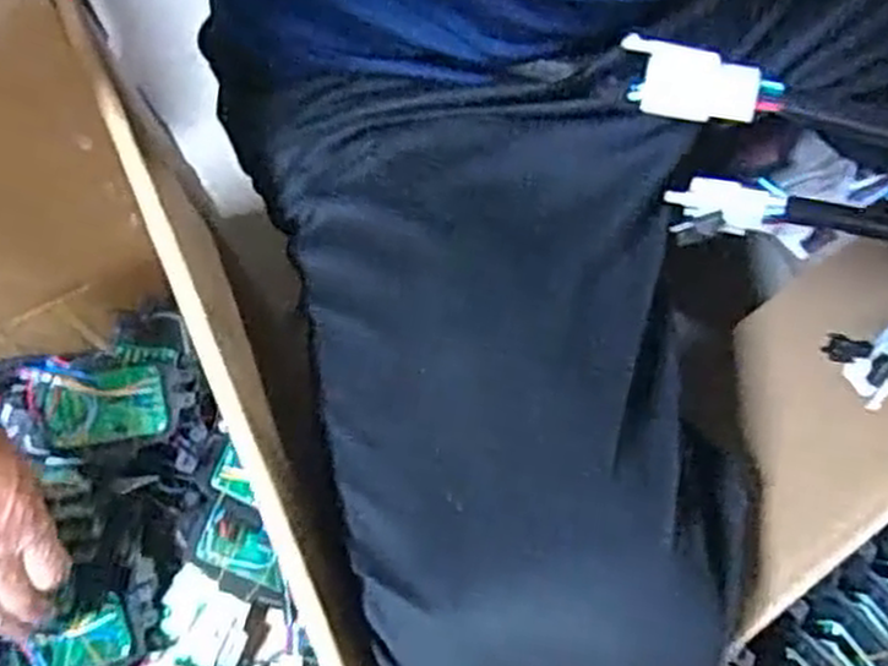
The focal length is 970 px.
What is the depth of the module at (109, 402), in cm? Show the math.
Opposite edges: (35, 412), (169, 397)
Real size ≈ 9.5 cm
Apparent size = √((169 − 35)² + (412 − 397)²) = 135 px
Distance from the camera = focal length × real size / apparent size = 970 × 9.5 / 135 = 68.3 cm
